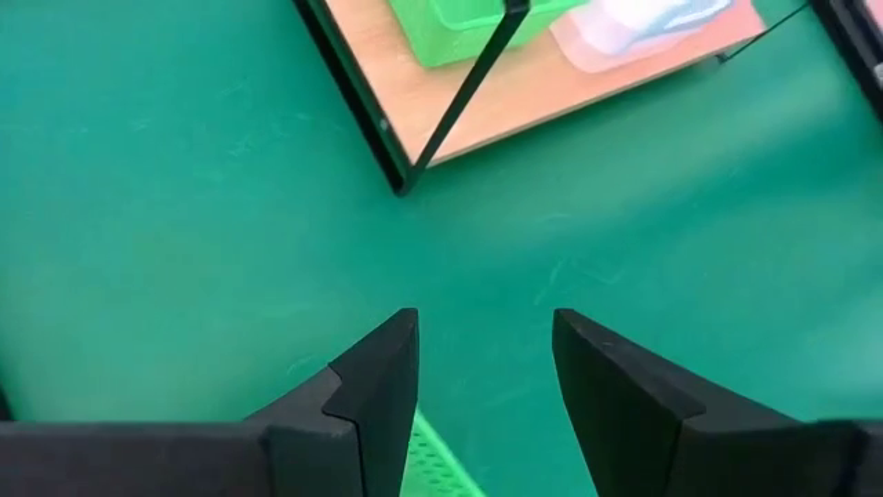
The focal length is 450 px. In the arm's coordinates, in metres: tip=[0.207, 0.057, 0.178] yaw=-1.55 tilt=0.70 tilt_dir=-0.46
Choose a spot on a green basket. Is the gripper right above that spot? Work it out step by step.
Green basket: at (449, 26)
Spot straight below the gripper: (355, 356)
Error right in the image ≈ 0.027 m
Error up in the image ≈ 0.173 m
Image right, in the arm's axes = (cos(yaw), sin(yaw)) = (cos(-1.55), sin(-1.55)) = (0.021, -1.000)
Image up, in the arm's axes = (-sin(yaw), cos(yaw)) = (1.000, 0.021)
Move = error right · image right + error up · image up = 0.027 · (0.021, -1.000) + 0.173 · (1.000, 0.021) = (0.174, -0.023) m
Goal = tip + move = (0.207, 0.057) + (0.174, -0.023) = (0.381, 0.034) m
Length of the move = √(0.174² + (-0.023)²) = 0.176 m
Lined up (within 0.02 m)? 0.176 ≥ 0.02, so no
